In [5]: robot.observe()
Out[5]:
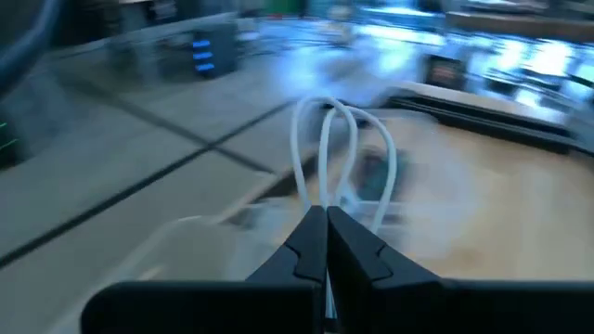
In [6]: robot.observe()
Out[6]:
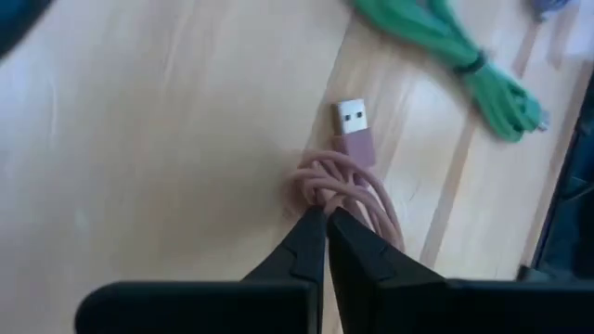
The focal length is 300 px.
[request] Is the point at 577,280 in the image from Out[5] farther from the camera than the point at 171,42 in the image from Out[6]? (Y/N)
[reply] Y.
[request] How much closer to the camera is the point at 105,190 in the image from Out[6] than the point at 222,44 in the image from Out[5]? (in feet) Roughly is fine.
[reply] 11
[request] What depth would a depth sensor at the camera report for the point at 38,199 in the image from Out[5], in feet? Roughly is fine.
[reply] 6
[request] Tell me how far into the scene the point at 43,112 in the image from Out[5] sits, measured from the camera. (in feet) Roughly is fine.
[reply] 9
